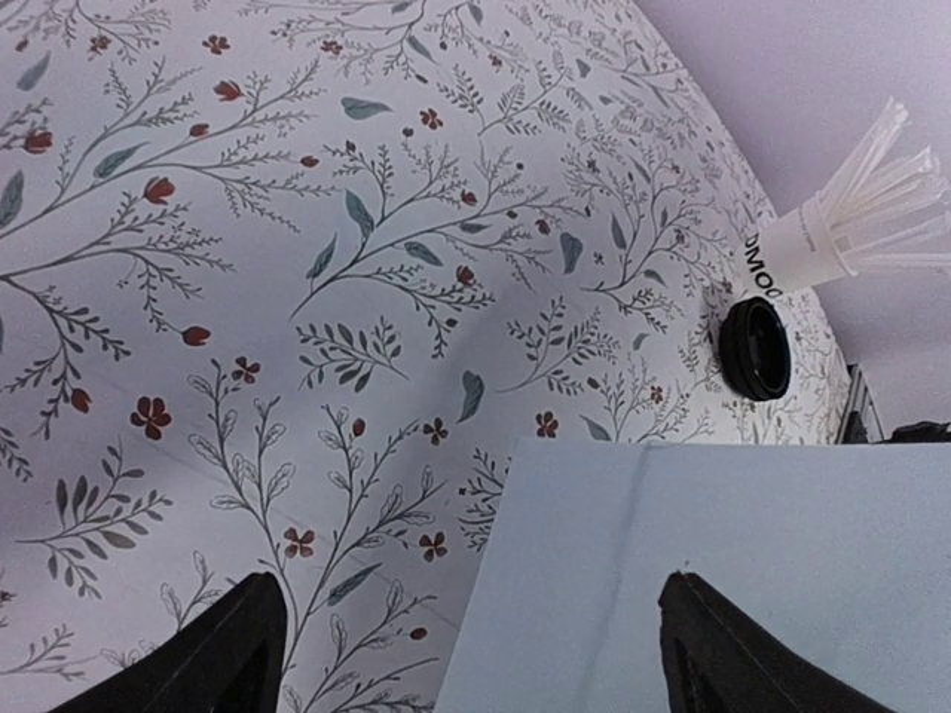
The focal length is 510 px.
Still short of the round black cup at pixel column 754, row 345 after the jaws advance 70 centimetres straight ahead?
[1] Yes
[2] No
[2] No

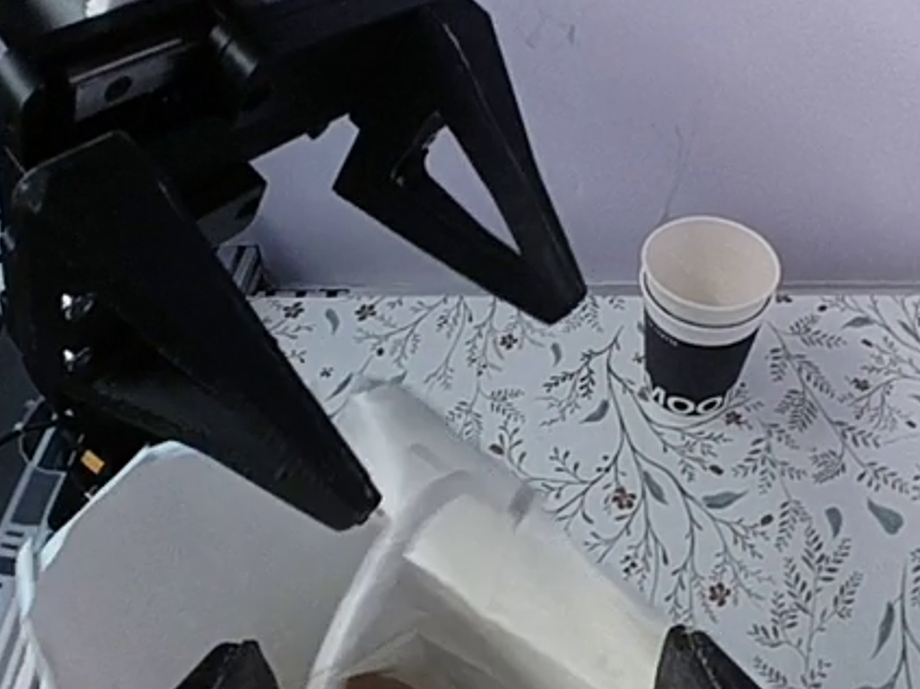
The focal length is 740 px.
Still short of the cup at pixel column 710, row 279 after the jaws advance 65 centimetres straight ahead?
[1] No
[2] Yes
[1] No

